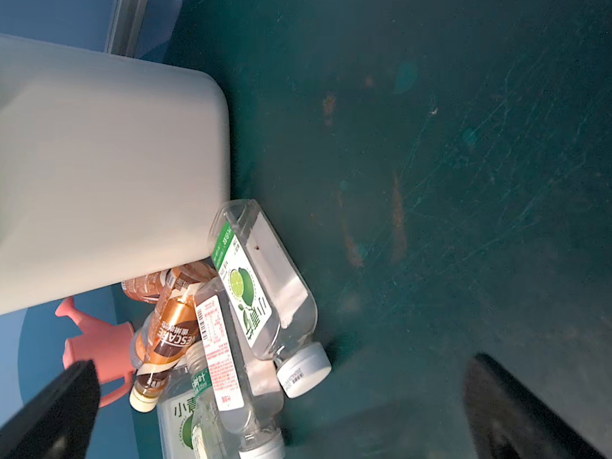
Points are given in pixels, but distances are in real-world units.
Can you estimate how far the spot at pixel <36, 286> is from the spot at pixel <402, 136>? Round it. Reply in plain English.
It comes to 29 centimeters.
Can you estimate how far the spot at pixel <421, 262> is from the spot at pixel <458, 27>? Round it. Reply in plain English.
It comes to 13 centimeters.
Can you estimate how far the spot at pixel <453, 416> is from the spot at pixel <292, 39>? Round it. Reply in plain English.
It comes to 27 centimeters.
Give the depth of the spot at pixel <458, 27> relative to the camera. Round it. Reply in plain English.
20 centimeters, roughly.
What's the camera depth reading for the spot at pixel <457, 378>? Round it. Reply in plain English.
Its depth is about 24 centimeters.
